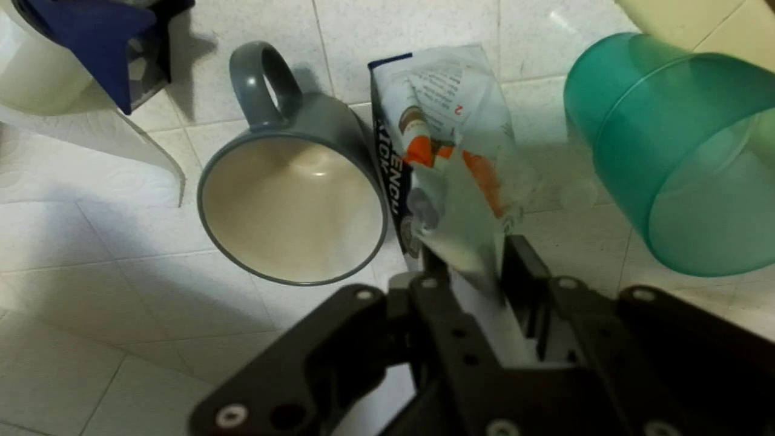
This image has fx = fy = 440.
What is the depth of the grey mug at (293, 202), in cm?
27.4
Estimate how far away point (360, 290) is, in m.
0.121
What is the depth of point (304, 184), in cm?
31.1
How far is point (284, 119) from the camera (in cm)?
21.7
